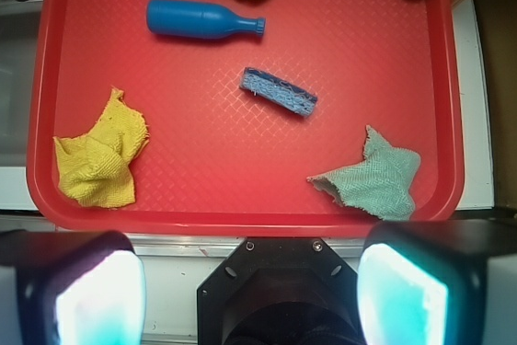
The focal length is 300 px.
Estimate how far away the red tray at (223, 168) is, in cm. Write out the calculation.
Actual size: about 48.5 cm
Opposite edges: (34, 82), (456, 82)
Size in the image = 456 - 34 = 422 px
Depth = focal length * actual size / size in the image = 300 * 48.5 / 422 = 34.5 cm
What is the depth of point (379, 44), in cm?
35.5
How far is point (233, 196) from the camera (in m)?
0.34
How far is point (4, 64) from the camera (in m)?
0.38
